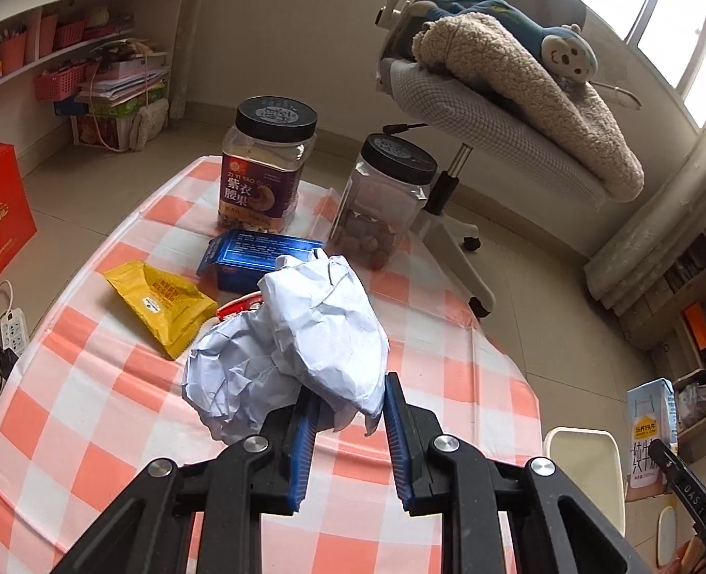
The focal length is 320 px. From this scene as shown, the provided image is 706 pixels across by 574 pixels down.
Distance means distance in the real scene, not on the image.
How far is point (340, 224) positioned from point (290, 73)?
950 mm

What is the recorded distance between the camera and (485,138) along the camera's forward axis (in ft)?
1.264

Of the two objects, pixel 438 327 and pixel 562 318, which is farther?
pixel 562 318

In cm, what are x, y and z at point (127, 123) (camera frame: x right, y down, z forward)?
(-78.5, -59.0, 80.3)

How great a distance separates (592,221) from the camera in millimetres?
1187

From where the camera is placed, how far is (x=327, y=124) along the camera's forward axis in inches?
44.60

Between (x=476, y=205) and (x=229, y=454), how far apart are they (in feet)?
4.544

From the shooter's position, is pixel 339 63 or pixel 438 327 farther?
pixel 339 63

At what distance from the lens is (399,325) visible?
1.263 ft

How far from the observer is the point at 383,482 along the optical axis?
0.255 meters

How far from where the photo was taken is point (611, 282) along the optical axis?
1071 millimetres

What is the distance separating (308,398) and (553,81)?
1.776 ft

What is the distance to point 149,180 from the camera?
815mm

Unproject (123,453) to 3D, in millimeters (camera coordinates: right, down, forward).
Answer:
(-198, 140, 193)

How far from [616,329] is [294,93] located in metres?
1.803

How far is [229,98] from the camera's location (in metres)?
1.055

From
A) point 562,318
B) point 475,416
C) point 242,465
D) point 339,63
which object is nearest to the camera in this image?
point 242,465

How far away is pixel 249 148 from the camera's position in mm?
309

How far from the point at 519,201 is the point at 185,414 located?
4.631 feet

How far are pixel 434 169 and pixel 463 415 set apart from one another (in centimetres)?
28.6

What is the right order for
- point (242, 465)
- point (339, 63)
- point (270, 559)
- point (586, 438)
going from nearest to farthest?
point (242, 465) → point (270, 559) → point (586, 438) → point (339, 63)

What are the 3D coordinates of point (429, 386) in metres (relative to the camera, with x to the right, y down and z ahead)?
(0.087, 0.112, 0.342)

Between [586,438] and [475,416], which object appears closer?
[475,416]
